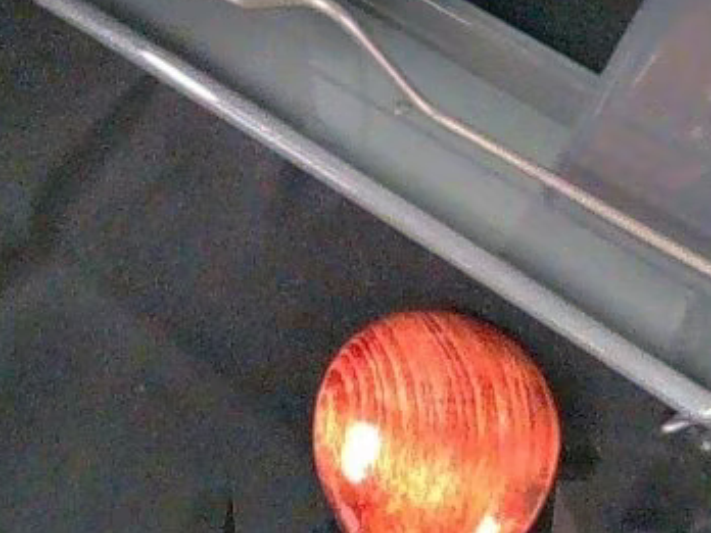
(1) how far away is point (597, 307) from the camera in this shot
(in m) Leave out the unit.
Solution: 0.225
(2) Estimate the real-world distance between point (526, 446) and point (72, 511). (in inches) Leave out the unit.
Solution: 5.0
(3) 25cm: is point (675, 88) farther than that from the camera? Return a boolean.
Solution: false
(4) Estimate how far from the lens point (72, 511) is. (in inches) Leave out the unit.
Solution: 8.9
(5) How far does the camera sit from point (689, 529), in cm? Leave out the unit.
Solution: 22.3
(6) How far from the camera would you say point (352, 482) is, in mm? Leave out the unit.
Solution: 200
